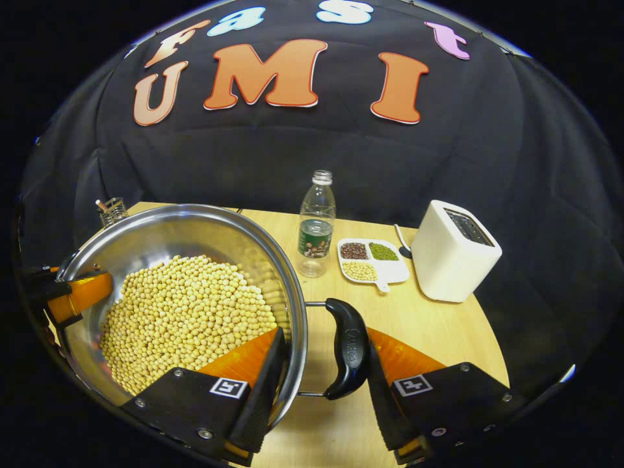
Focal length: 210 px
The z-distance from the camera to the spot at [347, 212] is seventy centimetres.
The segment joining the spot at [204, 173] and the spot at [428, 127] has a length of seventy-five centimetres.
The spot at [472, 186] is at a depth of fifty-seven centimetres.
